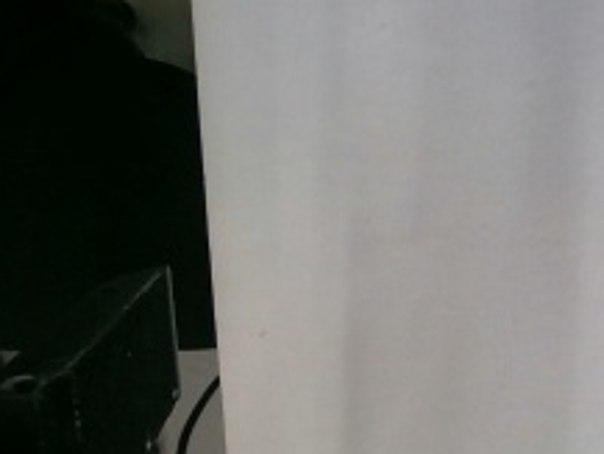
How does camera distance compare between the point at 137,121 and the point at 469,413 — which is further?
the point at 137,121

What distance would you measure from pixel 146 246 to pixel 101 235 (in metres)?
0.025

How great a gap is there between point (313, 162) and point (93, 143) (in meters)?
0.167

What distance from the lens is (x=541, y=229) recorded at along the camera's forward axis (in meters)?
0.251

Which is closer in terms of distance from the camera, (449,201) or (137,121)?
(449,201)

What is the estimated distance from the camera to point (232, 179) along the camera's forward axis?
0.835ft

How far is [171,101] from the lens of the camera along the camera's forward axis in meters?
0.388

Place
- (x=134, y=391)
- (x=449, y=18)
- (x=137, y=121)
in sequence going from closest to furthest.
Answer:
(x=134, y=391) → (x=449, y=18) → (x=137, y=121)

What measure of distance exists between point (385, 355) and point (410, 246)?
0.048 meters

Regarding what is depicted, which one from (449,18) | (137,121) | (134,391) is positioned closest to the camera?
(134,391)

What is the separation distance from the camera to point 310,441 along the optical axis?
25.7 centimetres

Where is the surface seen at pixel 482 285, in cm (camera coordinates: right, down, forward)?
(7.8, 2.5, 25.3)

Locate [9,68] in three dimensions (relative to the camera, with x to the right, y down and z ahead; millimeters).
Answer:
(-165, -90, 364)

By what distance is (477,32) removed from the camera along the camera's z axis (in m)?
0.249

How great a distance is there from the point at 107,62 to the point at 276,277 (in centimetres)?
21.3

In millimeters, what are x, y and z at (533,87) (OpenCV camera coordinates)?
(97, -58, 249)

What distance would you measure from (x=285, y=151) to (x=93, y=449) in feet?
0.629

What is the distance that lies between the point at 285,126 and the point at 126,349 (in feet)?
0.596

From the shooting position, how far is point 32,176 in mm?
350

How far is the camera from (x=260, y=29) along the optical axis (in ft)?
0.826

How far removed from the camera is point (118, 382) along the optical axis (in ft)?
0.259

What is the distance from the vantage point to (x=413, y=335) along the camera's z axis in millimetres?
254
